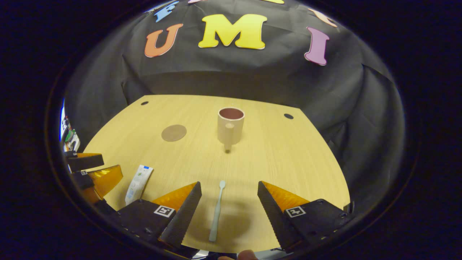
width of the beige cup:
6.7 centimeters.
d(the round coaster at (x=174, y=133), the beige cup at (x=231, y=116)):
21.4 centimeters.
